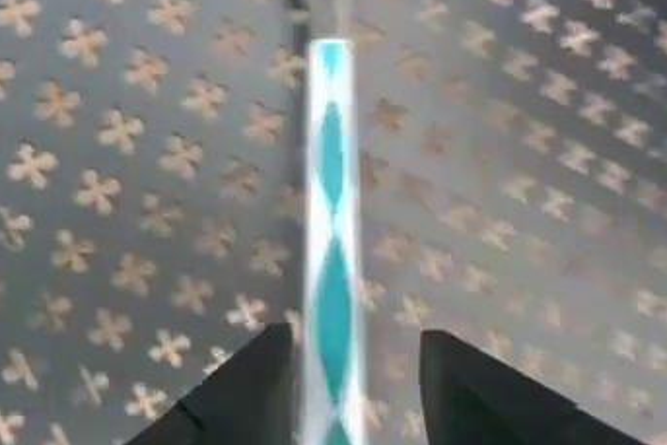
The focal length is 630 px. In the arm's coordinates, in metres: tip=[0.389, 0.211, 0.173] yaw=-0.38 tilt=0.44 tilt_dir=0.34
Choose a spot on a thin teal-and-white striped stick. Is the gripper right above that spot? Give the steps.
Thin teal-and-white striped stick: pixel (329, 181)
Going straight down, the gripper lands at: (336, 340)
Offset right in the image ≈ -0.001 m
Offset up in the image ≈ 0.030 m
Image right, in the arm's axes = (cos(yaw), sin(yaw)) = (cos(-0.38), sin(-0.38)) = (0.929, -0.371)
Image up, in the arm's axes = (-sin(yaw), cos(yaw)) = (0.371, 0.929)
Move = offset right × image right + offset up × image up = -0.001 × (0.929, -0.371) + 0.030 × (0.371, 0.929) = (0.010, 0.028) m
New position = tip + move = (0.389, 0.211) + (0.010, 0.028) = (0.399, 0.239) m
Length of the move = √(0.010² + 0.028²) = 0.030 m
Lined up (within 0.02 m)? 0.030 ≥ 0.02, so no
